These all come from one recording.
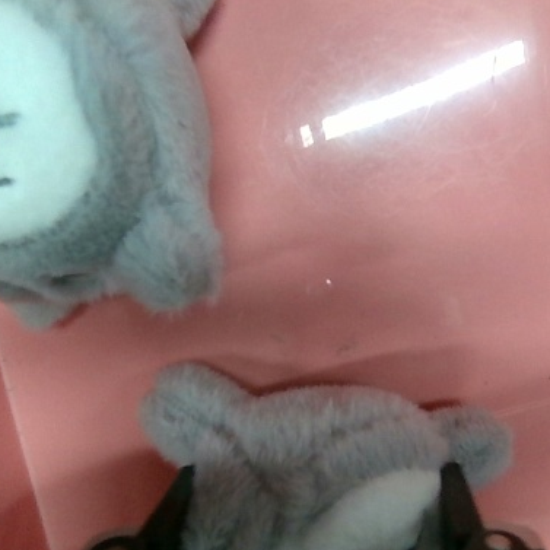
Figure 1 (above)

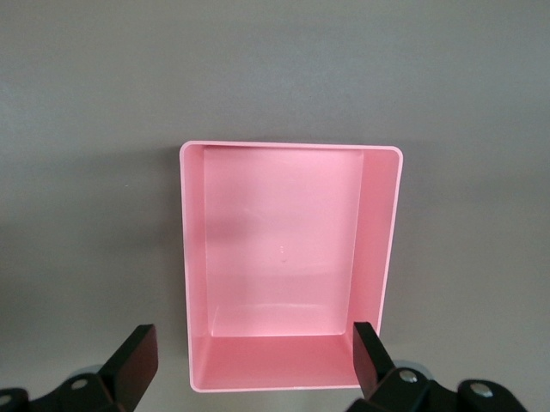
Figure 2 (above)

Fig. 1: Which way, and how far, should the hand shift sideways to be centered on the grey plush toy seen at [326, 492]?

0.3 centimeters to the right

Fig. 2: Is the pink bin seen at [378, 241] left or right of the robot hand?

right

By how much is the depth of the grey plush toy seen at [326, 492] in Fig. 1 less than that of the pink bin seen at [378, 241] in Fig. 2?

27.9 centimeters

